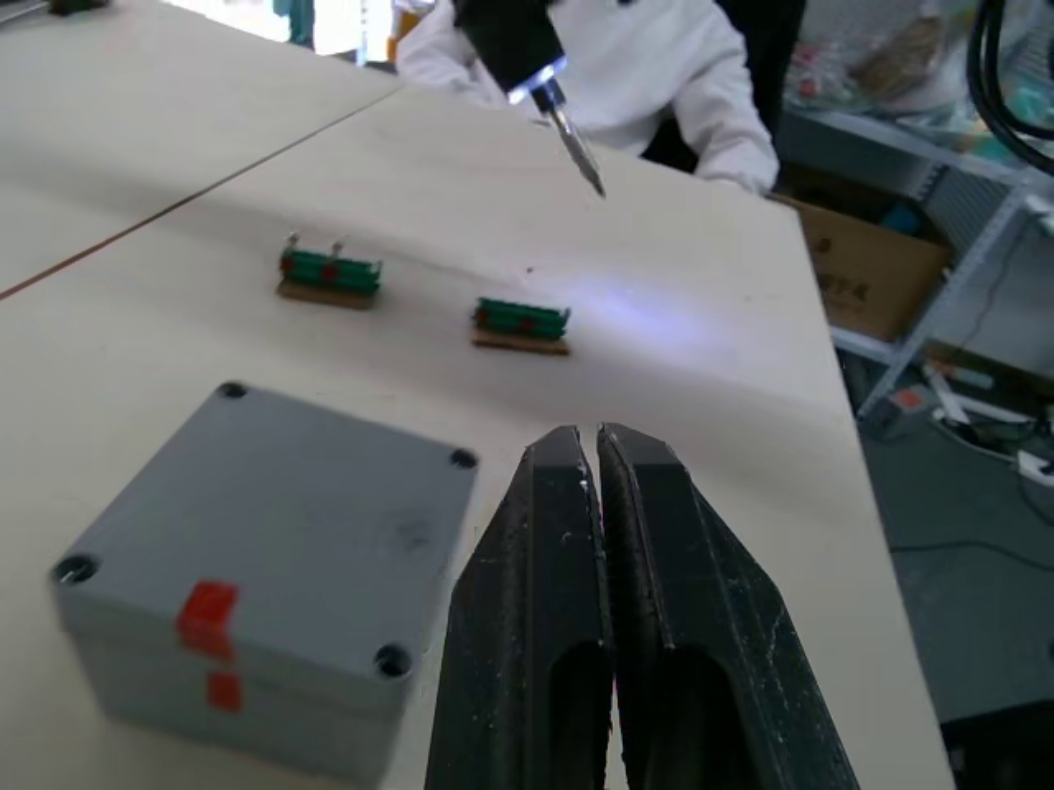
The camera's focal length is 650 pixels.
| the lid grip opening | 3 inches |
